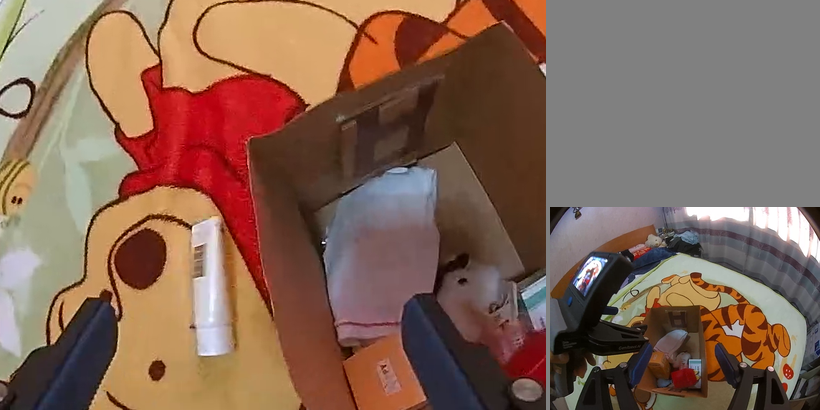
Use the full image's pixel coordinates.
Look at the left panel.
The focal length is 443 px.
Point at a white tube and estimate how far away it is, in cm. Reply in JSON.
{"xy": [211, 288], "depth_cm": 33.3}
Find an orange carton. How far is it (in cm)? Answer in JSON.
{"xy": [390, 392], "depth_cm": 20.4}
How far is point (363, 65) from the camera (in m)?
0.377
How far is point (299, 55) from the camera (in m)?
0.395
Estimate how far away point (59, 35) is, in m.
0.488
